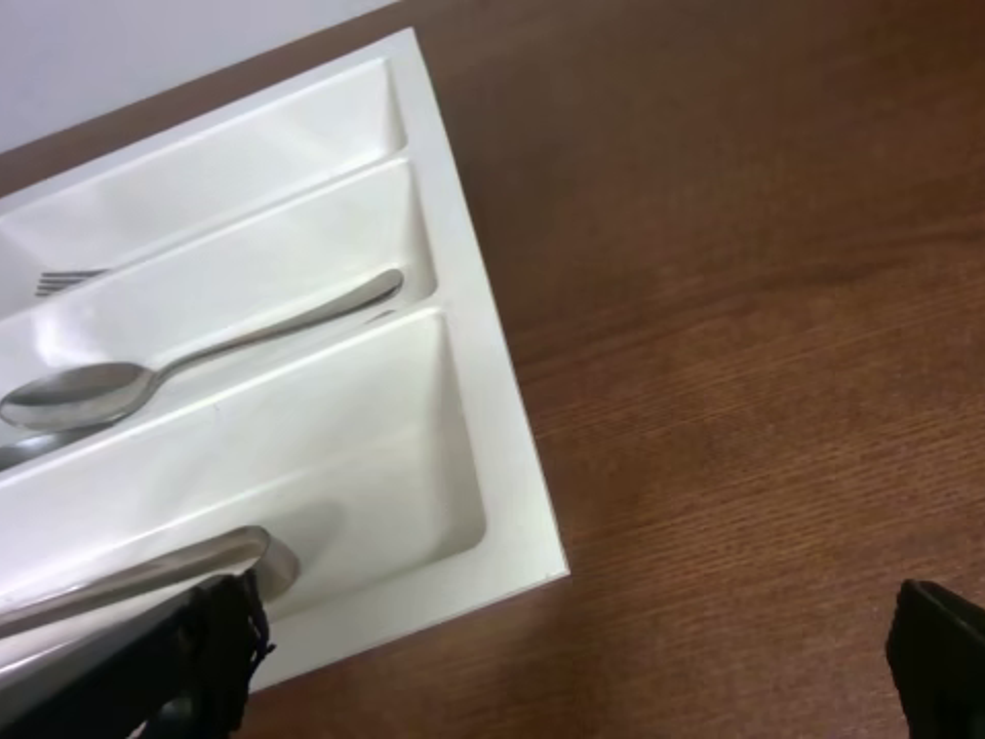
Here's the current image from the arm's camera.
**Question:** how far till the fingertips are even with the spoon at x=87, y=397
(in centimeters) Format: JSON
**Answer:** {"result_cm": 20}

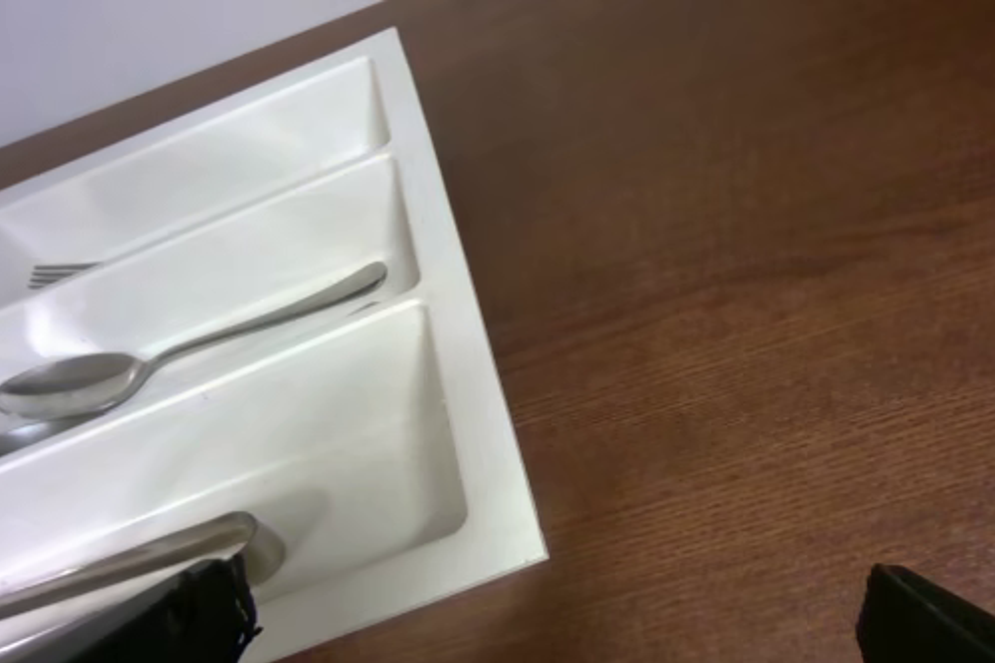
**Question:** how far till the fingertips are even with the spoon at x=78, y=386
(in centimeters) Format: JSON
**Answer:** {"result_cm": 20}

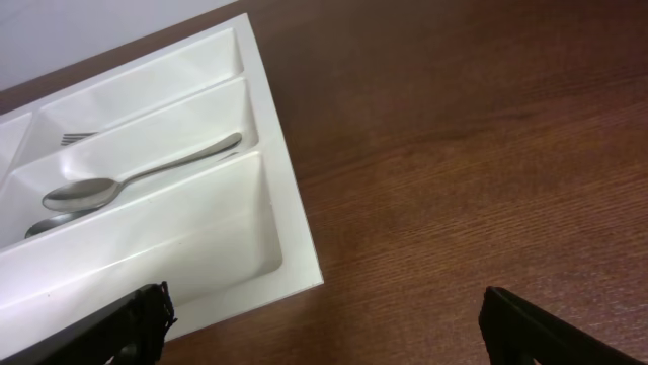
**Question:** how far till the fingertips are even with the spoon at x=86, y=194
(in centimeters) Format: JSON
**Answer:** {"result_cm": 20}

